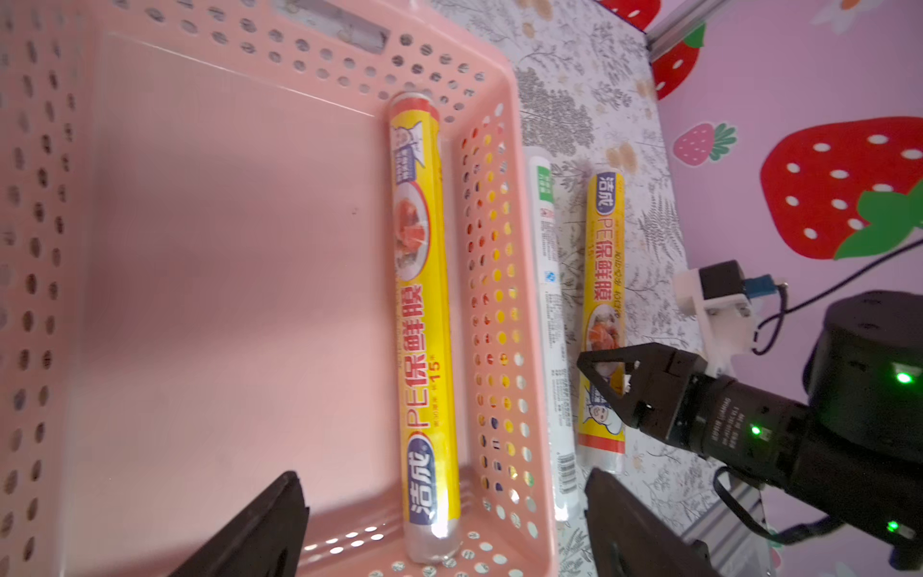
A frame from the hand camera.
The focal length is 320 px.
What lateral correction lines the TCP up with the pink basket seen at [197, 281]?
Left 14.8 centimetres
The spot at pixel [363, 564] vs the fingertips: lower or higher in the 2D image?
Lower
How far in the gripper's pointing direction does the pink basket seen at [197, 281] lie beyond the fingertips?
Roughly 11.1 centimetres
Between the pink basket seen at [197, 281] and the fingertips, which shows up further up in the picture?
The pink basket seen at [197, 281]
